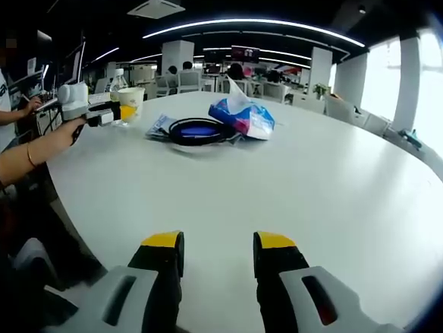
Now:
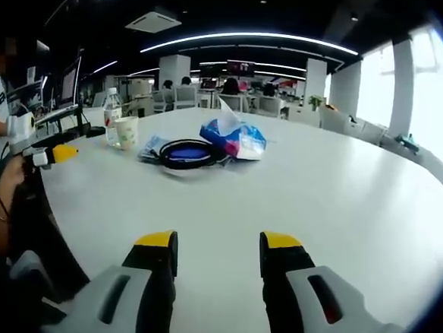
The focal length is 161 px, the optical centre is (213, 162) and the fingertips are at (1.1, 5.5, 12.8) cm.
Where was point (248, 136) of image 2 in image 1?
[258, 115]
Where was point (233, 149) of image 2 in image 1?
[243, 127]
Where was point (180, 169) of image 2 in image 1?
[189, 146]
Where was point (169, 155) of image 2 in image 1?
[178, 132]
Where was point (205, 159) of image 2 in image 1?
[214, 136]
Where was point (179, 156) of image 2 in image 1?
[188, 133]
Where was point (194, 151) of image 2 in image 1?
[203, 129]
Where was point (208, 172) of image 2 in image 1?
[217, 150]
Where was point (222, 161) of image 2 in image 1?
[232, 139]
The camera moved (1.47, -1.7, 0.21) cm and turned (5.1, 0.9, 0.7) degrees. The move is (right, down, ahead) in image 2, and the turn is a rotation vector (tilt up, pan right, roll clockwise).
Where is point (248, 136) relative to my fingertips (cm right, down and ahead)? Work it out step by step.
Match in image 1: (258, 115)
Lens distortion: small
Corrected for the turn = (258, 115) rotated by (-5.1, -0.9, -0.7) degrees = (254, 130)
Disparity in x = 254 - 248 = 6 px, too small to triangulate
Depth by eye ≈ 33.6 cm
Right of the camera ≈ 7.4 cm
Down from the camera ≈ -5.6 cm
Offset = (right, down, depth) - fingertips = (7.4, -5.6, 33.6) - (1.1, 5.5, 12.8) = (6.3, -11.1, 20.8) cm
Between the fingers? no
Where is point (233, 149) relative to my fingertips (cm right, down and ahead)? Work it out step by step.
Match in image 1: (243, 127)
Lens distortion: small
Corrected for the turn = (243, 127) rotated by (-5.1, -0.9, -0.7) degrees = (240, 141)
Disparity in y = 141 - 149 = -8 px, too small to triangulate
Depth by eye ≈ 31.9 cm
Right of the camera = (x - centre x) × depth / focal length = (233 - 213) × 31.9 / 161 = 4.0 cm
Down from the camera = (y - centre y) × depth / focal length = (149 - 162) × 31.9 / 161 = -2.6 cm
Offset = (right, down, depth) - fingertips = (4.0, -2.6, 31.9) - (1.1, 5.5, 12.8) = (2.9, -8.1, 19.1) cm
Between the fingers? no
